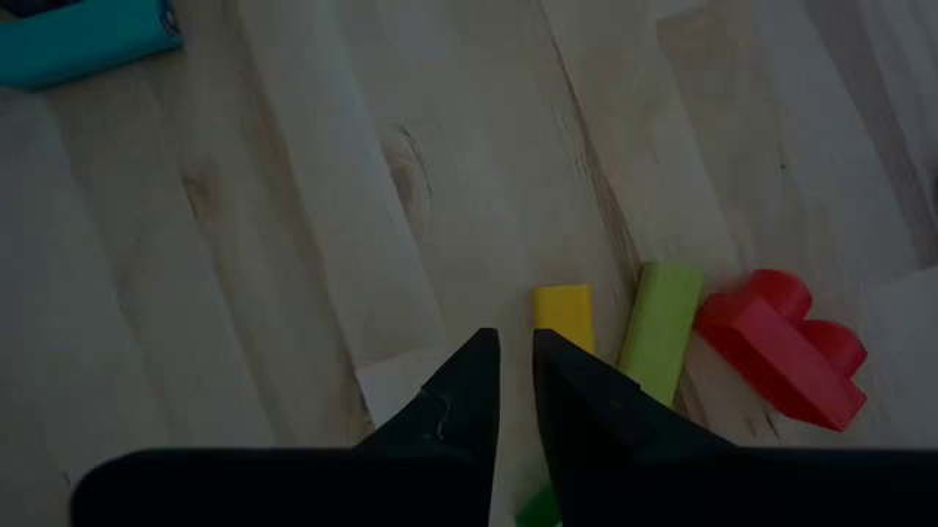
If only the right half of the picture were kept, would the red block at x=796, y=356 be cropped out?
[A] yes
[B] no

B

If this photo were turned upside down, which would then appear higher in it: the small yellow block at x=562, y=300 or the chunky green block at x=79, y=38?
[A] the small yellow block
[B] the chunky green block

A

Which side edge of the image is the small yellow block at x=562, y=300 not nearer to than the red block at x=796, y=356, left or right?
[A] right
[B] left

A

Making a two-panel strip of the chunky green block at x=79, y=38 and the small yellow block at x=562, y=300 arranged as they are in the photo, which panel goes on the left, the small yellow block at x=562, y=300 or the chunky green block at x=79, y=38?
[A] the small yellow block
[B] the chunky green block

B

